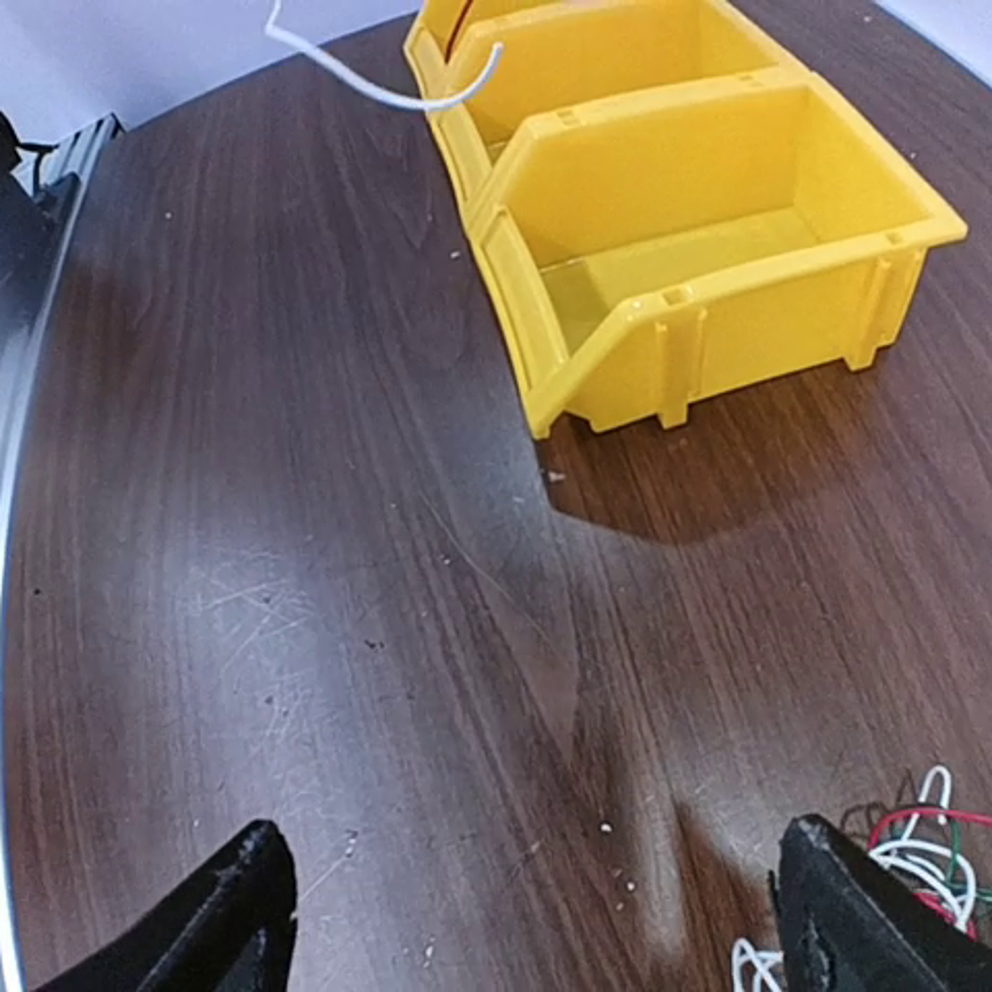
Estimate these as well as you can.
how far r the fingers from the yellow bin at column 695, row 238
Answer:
31.0 cm away.
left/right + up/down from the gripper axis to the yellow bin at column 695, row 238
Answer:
Go 8.3 cm right and 7.1 cm up.
